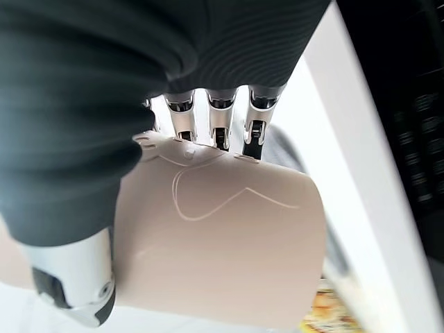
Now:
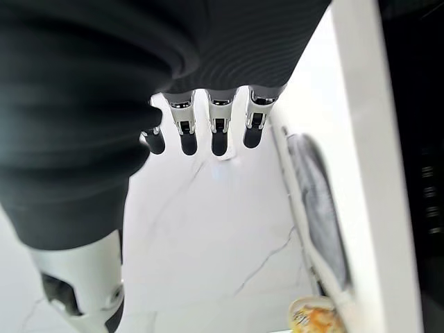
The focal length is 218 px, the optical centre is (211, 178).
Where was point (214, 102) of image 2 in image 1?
on the gripper
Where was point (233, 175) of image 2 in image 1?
hidden
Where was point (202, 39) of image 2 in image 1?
on the gripper
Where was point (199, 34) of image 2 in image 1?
on the gripper
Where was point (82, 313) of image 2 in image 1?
on the gripper
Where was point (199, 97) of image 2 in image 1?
hidden
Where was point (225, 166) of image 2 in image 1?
hidden
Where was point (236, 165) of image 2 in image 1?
hidden
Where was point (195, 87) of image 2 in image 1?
on the gripper
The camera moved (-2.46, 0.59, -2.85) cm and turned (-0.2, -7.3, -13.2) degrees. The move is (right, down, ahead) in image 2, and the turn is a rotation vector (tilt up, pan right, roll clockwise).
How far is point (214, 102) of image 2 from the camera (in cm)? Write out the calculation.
In image 1: it moves with the camera, so can't triangulate
Depth by eye ≈ 14.3 cm
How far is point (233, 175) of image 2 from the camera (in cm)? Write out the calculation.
In image 1: hidden, so can't triangulate
Depth by eye ≈ 84.4 cm
